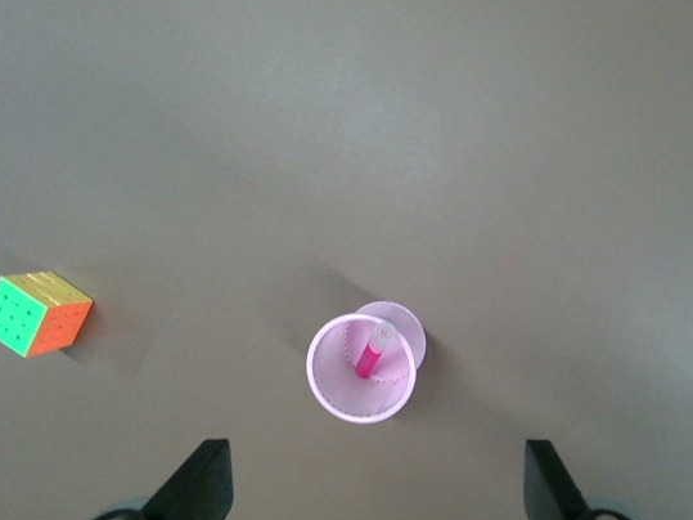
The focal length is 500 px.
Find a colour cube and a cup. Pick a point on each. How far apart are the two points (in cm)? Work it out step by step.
Colour cube: at (43, 313), depth ~ 47.8 cm
Cup: at (331, 382), depth ~ 43.4 cm
Difference in the image plane ~ 29.2 cm
Depth difference = 47.8 - 43.4 = 4.4 cm
Straight-line distance = sqrt(difference in the image plane**2 + depth difference**2) = sqrt(29.2**2 + 4.4**2) = 29.5 cm
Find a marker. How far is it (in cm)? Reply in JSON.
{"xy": [369, 355], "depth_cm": 42.0}
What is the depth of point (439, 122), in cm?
46.1
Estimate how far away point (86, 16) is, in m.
0.501
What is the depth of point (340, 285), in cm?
49.3
